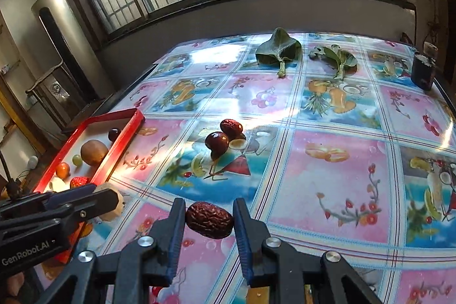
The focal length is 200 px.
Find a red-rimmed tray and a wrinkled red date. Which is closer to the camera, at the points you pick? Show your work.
Red-rimmed tray: at (94, 128), depth: about 40.9 cm
Wrinkled red date: at (205, 218), depth: about 11.0 cm
Compare the depths: 11.0 < 40.9
Answer: wrinkled red date
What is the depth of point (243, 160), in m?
0.23
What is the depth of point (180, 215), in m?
0.10
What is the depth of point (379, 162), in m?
0.16
